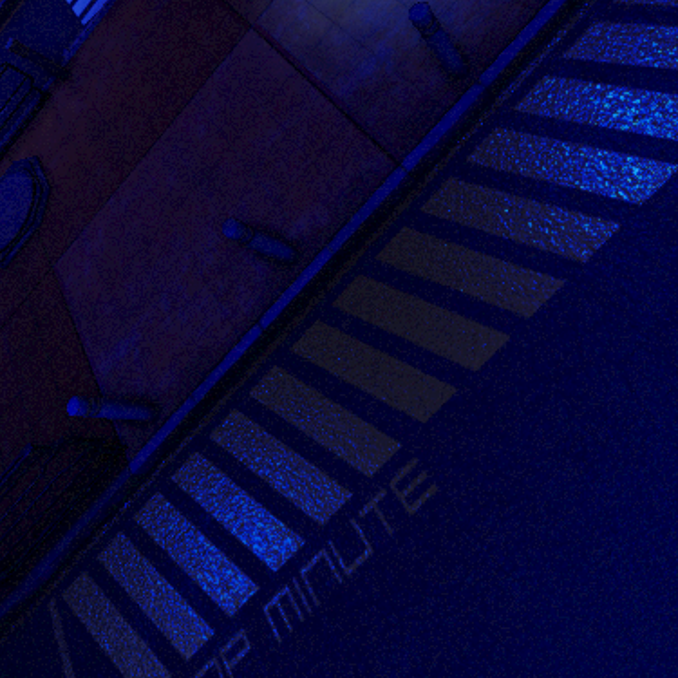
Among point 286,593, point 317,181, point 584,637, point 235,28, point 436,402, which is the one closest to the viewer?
point 584,637

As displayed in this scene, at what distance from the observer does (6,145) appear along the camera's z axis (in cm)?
1122

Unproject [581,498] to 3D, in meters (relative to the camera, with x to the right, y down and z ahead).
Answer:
(2.04, 1.30, 4.98)

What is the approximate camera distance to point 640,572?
4678 millimetres

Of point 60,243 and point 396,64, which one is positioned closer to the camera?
point 396,64

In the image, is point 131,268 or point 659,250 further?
point 131,268

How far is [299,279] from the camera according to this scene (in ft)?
22.3

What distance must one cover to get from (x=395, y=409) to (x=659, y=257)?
2898 mm

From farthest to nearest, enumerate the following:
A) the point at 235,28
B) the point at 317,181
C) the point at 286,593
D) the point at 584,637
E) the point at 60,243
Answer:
the point at 60,243 > the point at 235,28 > the point at 317,181 > the point at 286,593 > the point at 584,637

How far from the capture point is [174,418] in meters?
7.47

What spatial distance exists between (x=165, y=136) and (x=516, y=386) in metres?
6.49

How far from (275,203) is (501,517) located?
4.39 meters

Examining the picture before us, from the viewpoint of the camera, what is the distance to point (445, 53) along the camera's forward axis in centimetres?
563

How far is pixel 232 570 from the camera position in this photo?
6.84 meters

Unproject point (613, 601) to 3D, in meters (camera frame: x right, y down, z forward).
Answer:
(2.16, 2.00, 4.76)

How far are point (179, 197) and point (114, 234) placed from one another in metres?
1.36

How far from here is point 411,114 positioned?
6.31 meters

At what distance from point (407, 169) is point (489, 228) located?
1175 millimetres

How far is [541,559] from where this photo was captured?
16.7 ft

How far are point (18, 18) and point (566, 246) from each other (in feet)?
45.5

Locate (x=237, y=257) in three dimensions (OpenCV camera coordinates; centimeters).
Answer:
(-127, -107, 740)

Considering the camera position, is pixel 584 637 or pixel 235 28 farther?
pixel 235 28

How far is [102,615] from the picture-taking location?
779 centimetres
